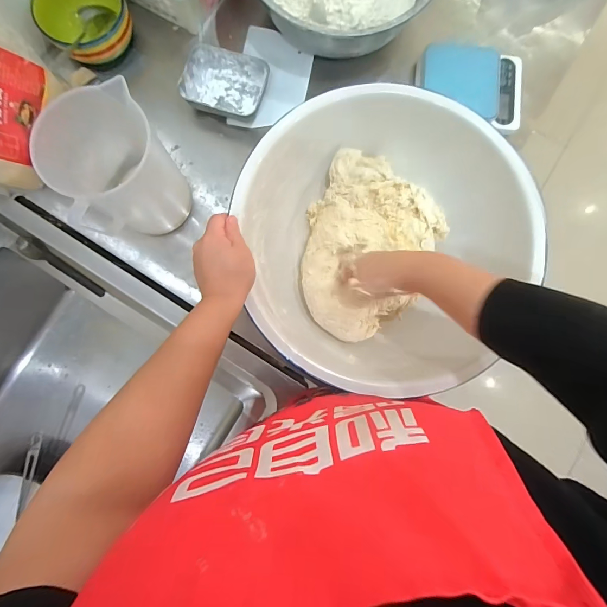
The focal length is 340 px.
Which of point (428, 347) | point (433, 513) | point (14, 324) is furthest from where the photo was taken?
point (14, 324)

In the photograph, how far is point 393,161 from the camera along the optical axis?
0.57m

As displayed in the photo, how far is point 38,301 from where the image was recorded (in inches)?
30.43

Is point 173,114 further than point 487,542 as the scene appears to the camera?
Yes

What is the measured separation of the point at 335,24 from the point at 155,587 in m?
0.71

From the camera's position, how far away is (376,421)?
0.22 m

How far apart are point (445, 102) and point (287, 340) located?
1.271 ft

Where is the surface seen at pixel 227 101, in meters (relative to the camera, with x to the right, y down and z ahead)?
(-0.134, -0.358, 0.573)

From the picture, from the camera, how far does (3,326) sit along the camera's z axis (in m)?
0.72

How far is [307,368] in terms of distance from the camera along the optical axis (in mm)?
425

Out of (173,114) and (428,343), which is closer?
(428,343)

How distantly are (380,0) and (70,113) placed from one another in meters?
0.53

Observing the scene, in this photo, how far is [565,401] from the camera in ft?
1.00

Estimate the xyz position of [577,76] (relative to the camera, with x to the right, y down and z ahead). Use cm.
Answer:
(128.8, -107.0, 152.5)

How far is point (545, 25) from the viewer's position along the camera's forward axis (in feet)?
1.94

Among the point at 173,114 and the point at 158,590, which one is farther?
the point at 173,114

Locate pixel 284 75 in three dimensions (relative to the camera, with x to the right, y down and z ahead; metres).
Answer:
(-0.034, -0.414, 0.586)

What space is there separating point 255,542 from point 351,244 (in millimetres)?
385

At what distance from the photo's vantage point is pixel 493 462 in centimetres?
18.1

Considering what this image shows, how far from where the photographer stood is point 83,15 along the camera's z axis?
53.5 cm

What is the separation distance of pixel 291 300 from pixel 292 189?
0.17 metres

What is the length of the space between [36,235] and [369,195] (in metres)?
0.55

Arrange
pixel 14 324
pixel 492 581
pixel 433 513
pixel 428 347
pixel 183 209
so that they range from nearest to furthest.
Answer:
pixel 492 581 < pixel 433 513 < pixel 428 347 < pixel 183 209 < pixel 14 324
